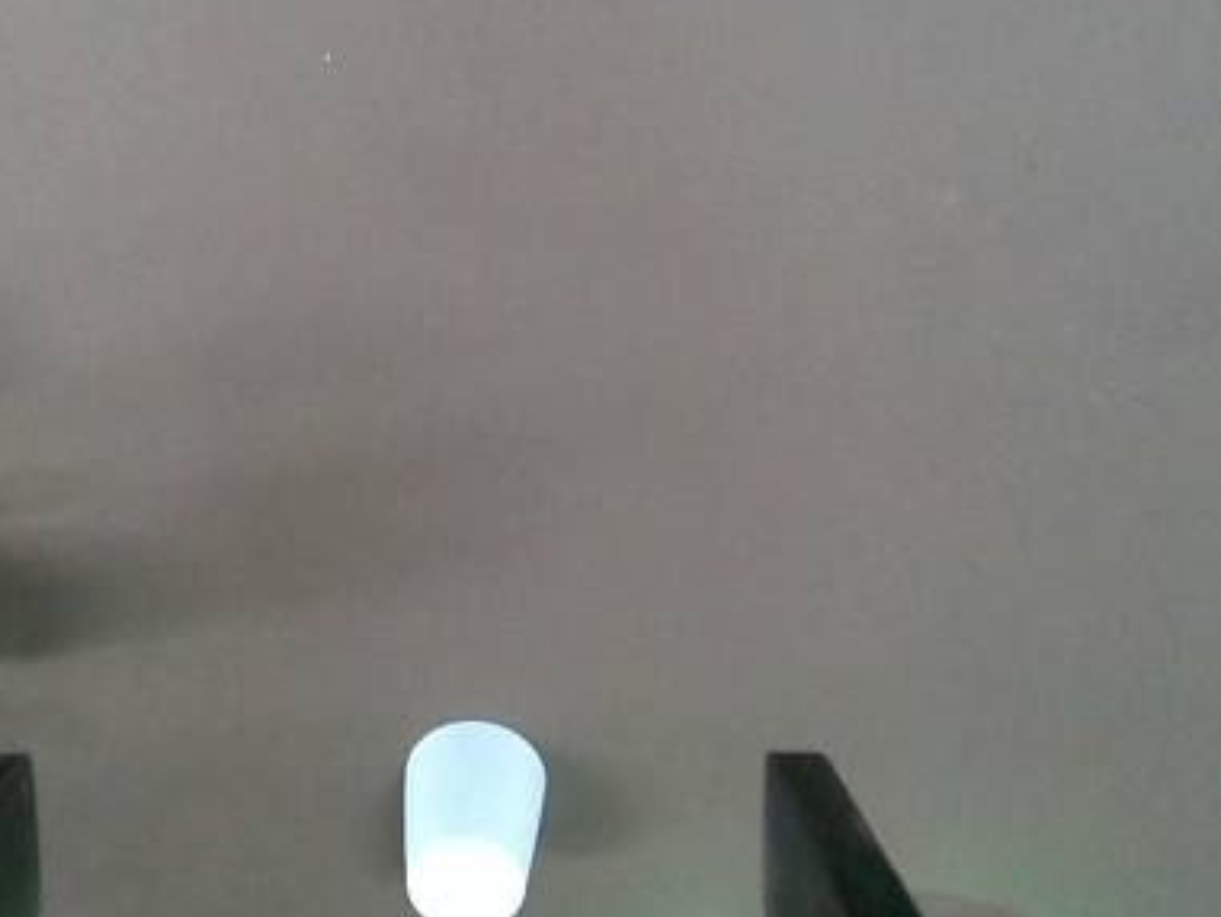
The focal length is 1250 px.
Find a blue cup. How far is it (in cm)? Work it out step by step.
Pixel: (475, 828)
Opposite edges: (402, 828), (539, 828)
Apparent size = 539 - 402 = 137 px
True size ~ 6.9 cm
Distance = focal length * true size / apparent size = 1250 * 6.9 / 137 = 63.0 cm
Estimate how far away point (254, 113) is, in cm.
56.1
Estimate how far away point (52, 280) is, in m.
0.593
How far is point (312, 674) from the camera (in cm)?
66.0
